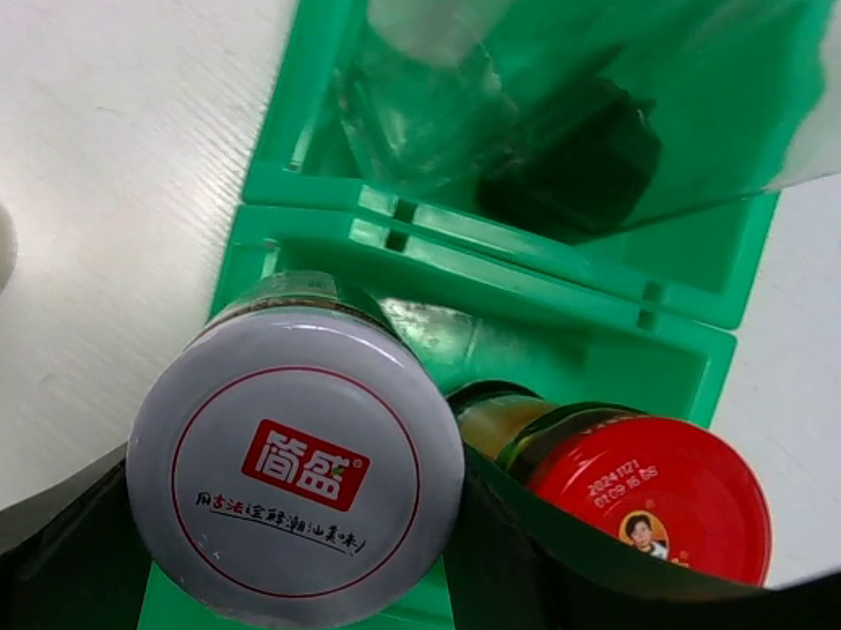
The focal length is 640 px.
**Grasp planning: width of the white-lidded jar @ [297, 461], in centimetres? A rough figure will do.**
6

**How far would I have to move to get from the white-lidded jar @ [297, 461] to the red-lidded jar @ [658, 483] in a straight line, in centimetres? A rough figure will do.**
10

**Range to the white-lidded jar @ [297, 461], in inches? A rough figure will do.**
4

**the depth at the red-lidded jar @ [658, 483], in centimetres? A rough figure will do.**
15

